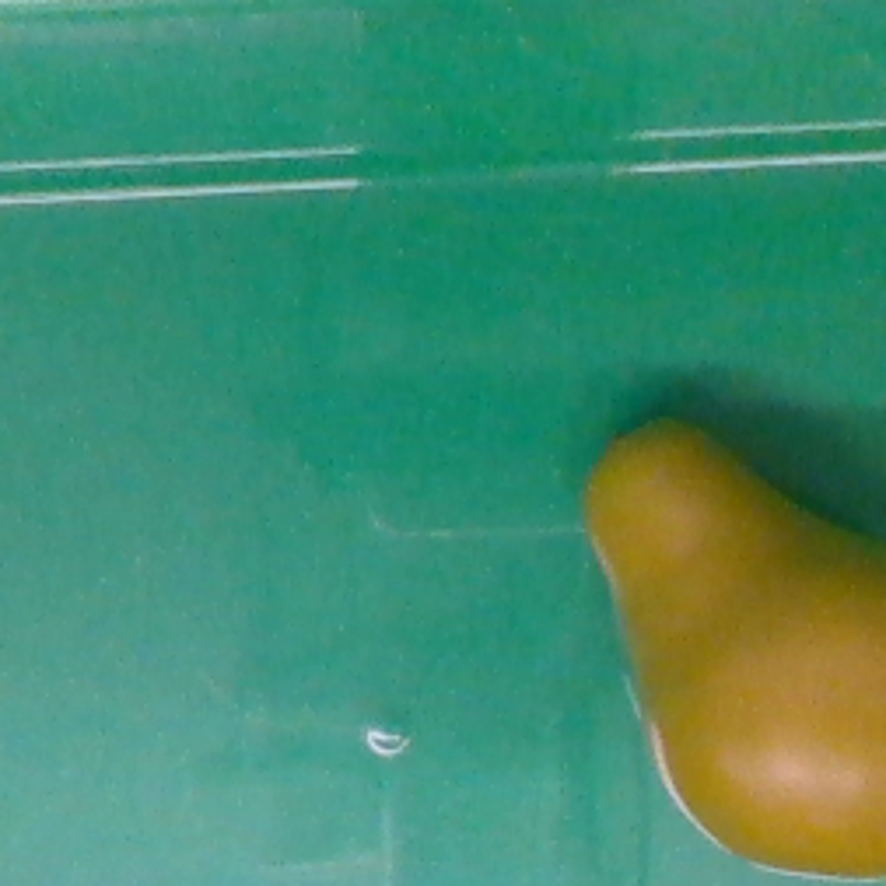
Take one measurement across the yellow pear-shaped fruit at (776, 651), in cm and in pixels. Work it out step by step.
Physical span ≈ 5.9 cm
Endpoints: (683, 803), (849, 535)
Span in pixels = sqrt((849 - 683)^2 + (803 - 535)^2) = 315 px
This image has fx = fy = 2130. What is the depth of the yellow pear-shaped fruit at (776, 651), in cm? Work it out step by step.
Distance = focal length * physical span / span in pixels = 2130 * 5.9 / 315 = 39.9 cm
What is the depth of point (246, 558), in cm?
45.0
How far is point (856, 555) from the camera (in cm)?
40.1
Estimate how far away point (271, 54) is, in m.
0.394
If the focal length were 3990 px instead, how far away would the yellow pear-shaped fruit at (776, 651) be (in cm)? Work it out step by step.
Distance = focal length * physical span / span in pixels = 3990 * 5.9 / 315 = 74.7 cm
